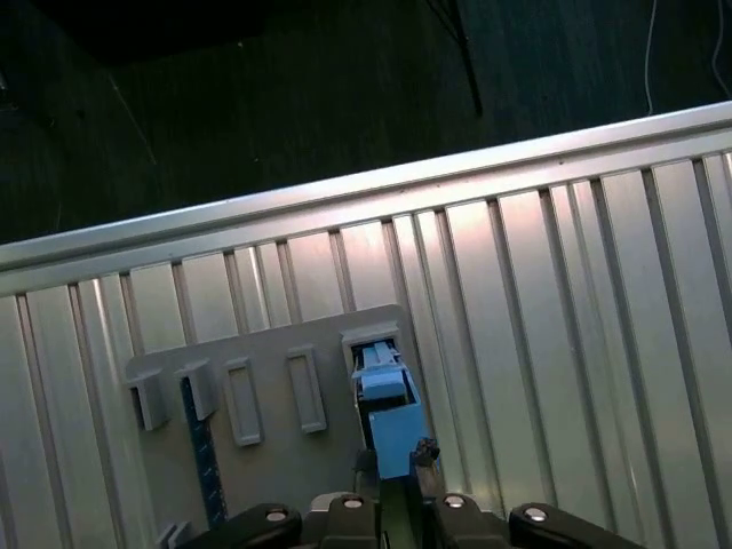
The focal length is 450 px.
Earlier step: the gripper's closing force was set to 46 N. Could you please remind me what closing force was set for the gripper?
46 N
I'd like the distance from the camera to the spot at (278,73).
45.7 inches
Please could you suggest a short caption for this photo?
Gripper with a light blue part at a grey slotted plate
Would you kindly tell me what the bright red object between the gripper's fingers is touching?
That object is light blue, not red.
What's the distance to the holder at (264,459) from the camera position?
12.7 inches
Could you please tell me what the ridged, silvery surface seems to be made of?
Metal, possibly aluminium
